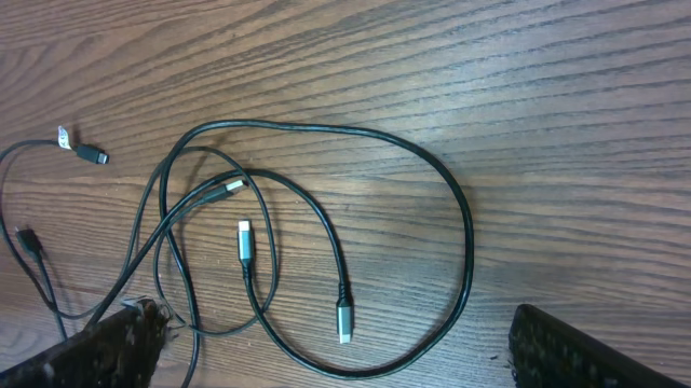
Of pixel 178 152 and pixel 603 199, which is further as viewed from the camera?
pixel 178 152

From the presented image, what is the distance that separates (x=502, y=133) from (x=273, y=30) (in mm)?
162

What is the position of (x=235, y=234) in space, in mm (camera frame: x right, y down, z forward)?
(-81, 32, 268)

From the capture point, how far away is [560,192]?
0.636 ft

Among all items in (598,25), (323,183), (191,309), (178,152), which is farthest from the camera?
(191,309)

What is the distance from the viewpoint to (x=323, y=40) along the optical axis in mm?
227

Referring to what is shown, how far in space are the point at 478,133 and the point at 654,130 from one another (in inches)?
3.32

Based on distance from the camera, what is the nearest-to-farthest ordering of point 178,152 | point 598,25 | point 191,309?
1. point 598,25
2. point 178,152
3. point 191,309

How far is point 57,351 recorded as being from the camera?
64 millimetres

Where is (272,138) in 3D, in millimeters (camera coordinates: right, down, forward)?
(-49, -38, 248)

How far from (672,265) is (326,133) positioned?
0.206 m

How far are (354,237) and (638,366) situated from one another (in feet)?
0.592

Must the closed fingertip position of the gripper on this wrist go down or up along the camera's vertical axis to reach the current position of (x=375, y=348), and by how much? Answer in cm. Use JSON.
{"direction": "down", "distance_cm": 7.4}

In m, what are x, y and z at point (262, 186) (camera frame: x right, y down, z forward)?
(-0.058, -0.004, 0.255)

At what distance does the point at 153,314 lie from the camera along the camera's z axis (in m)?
0.086

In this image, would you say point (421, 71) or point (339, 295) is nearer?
point (421, 71)

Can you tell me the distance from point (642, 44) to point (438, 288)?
16.9 cm

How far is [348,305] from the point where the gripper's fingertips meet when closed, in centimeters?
15.0

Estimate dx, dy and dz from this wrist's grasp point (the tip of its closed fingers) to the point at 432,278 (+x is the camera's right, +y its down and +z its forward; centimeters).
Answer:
(5.8, 2.0, 12.8)

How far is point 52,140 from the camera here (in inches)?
12.61

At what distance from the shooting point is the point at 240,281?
0.272 meters

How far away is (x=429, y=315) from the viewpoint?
0.227m

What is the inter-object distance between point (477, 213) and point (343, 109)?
0.106 metres

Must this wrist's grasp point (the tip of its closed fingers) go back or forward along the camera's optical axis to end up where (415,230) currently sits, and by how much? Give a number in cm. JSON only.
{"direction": "forward", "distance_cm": 12.8}

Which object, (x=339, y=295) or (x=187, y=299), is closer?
(x=339, y=295)

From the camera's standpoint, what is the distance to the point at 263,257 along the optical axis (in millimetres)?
262

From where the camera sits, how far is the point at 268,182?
253 millimetres
